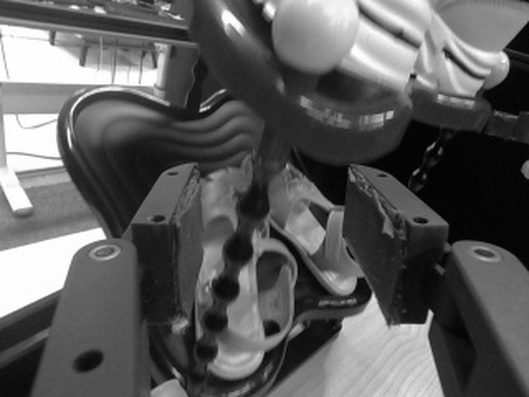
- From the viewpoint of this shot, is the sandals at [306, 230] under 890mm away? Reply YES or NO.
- YES.
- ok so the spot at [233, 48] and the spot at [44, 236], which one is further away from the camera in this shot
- The spot at [44, 236] is farther.
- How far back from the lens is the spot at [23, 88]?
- The camera is 1443mm from the spot at [23, 88].
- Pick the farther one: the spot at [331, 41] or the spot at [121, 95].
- Looks like the spot at [121, 95].
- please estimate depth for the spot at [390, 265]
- 87mm from the camera.
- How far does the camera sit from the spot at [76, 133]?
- 298mm from the camera.
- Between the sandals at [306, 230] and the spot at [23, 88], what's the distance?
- Roughly 1573mm in a straight line.
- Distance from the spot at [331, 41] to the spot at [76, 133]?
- They're about 251mm apart.
